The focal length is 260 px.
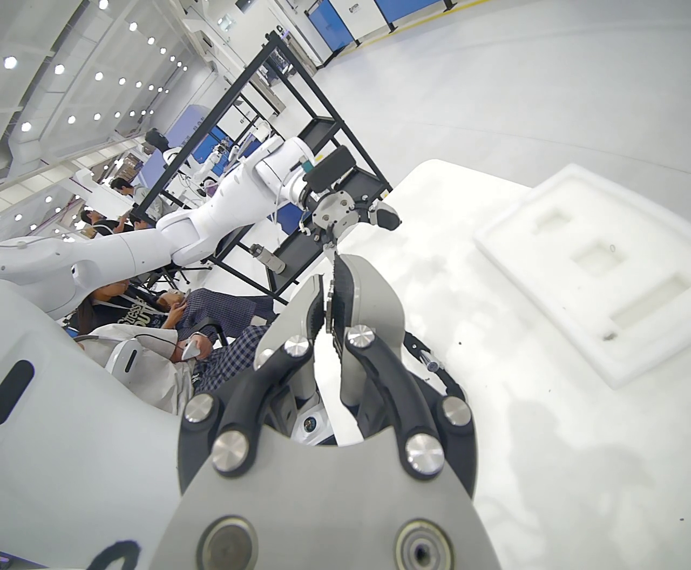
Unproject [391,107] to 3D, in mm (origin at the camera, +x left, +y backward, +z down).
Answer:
(-569, -2492, -1627)

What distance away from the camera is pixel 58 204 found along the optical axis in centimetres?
482.6

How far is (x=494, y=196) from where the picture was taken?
52.6 centimetres

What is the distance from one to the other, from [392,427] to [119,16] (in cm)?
604.5

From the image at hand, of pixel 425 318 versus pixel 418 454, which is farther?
pixel 425 318

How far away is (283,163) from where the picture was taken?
0.458 m

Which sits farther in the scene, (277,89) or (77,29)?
(277,89)

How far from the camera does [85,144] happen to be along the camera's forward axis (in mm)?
5005

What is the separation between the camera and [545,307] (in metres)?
0.345

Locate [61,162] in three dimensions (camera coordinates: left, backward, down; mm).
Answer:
(5119, -4518, -2061)

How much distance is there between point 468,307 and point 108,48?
6.434 metres

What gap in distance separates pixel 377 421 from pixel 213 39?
749.3cm

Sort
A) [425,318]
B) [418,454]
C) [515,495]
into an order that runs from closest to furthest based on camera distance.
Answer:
[418,454], [515,495], [425,318]

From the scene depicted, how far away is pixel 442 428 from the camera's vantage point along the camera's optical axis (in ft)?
0.217

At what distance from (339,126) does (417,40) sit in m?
3.216

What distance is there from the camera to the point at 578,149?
1037 mm

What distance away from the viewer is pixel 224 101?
87.5 cm

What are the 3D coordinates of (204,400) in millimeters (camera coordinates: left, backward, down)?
(38, -74, 38)

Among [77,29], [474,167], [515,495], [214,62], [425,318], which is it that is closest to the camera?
[515,495]

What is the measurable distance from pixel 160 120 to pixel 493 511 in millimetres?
7562

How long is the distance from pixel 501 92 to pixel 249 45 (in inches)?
234.65

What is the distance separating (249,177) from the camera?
48.0 centimetres

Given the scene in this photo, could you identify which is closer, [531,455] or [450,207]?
[531,455]
